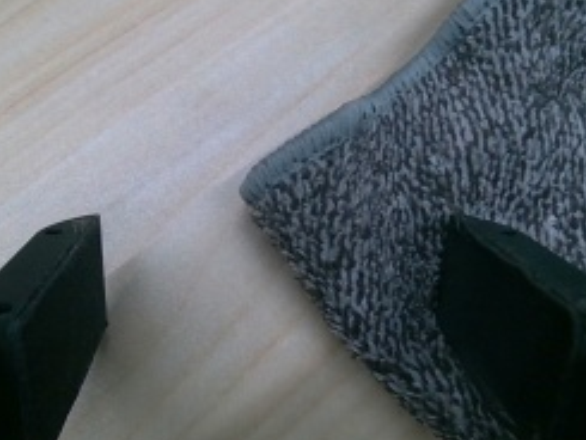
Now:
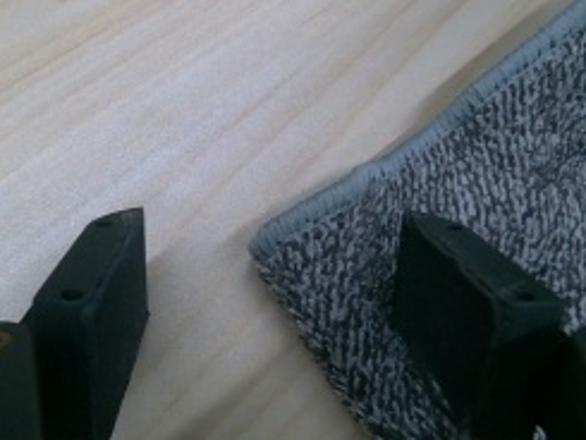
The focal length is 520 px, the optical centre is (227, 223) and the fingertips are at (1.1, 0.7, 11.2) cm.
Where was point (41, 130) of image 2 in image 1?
[99, 112]
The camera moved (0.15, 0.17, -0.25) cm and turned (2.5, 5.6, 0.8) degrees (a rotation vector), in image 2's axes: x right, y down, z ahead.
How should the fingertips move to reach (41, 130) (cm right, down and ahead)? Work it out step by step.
Match in image 1: (99, 112)
Lens distortion: small
With the camera's turn undone = (99, 112) rotated by (-2.5, -5.6, -0.8) degrees = (43, 135)
Disparity in y = 135 − 130 = 5 px, too small to triangulate
Depth ≈ 12.2 cm
Right of the camera = (x − centre x) × depth ÷ focal length = (41 − 227) × 12.2 ÷ 520 = -4.4 cm
Down from the camera = (y − centre y) × depth ÷ focal length = (130 − 223) × 12.2 ÷ 520 = -2.2 cm
From the fingertips = (right, down, depth) − fingertips = (-4.4, -2.2, 12.2) − (1.1, 0.7, 11.2) = (-5.5, -2.9, 1.0) cm
Is that point where the fingertips would close? no
